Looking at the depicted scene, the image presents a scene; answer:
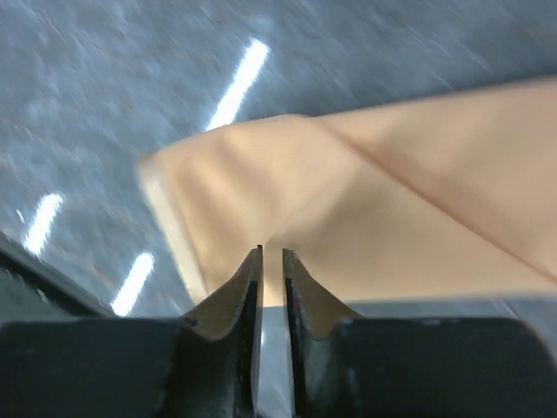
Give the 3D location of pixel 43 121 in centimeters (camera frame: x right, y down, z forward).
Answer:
(-12.4, -4.7, 17.9)

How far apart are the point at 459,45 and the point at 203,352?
14.7cm

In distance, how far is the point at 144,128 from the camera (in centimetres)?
17.0

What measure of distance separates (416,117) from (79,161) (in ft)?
0.56

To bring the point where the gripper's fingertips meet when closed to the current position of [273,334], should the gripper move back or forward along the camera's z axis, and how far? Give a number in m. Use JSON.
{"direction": "forward", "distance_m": 0.042}

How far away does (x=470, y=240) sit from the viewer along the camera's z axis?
0.14 metres

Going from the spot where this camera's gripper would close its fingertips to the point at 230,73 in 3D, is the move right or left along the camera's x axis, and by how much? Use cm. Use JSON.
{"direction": "left", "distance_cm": 1.9}

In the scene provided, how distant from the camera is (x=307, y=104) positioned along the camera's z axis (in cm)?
15.2

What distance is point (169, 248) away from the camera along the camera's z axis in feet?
0.61

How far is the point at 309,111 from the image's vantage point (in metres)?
0.15

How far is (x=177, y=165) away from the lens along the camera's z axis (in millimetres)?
166

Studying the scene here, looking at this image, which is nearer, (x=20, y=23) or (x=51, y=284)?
(x=20, y=23)

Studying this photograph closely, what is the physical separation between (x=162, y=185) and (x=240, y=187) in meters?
0.04

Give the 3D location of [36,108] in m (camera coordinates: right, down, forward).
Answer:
(-0.127, -0.054, 0.178)

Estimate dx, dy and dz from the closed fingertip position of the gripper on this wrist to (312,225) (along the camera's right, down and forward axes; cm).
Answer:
(1.8, -1.4, 0.3)

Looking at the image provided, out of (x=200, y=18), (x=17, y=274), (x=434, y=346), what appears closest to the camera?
(x=434, y=346)

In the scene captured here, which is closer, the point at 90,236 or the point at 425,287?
the point at 425,287

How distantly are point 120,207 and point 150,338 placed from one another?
0.17 m

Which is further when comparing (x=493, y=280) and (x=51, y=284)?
(x=51, y=284)

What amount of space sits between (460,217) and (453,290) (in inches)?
1.38

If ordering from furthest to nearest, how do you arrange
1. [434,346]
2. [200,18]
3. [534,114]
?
1. [200,18]
2. [534,114]
3. [434,346]

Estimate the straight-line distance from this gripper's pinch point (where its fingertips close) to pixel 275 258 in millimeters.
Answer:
9

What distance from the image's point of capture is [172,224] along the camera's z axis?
0.585ft

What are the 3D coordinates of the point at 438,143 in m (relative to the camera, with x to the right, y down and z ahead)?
(0.065, -0.027, 0.136)

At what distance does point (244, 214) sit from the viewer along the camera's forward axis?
0.16 meters

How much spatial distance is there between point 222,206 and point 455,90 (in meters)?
0.11

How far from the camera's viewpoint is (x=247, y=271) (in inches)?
4.58
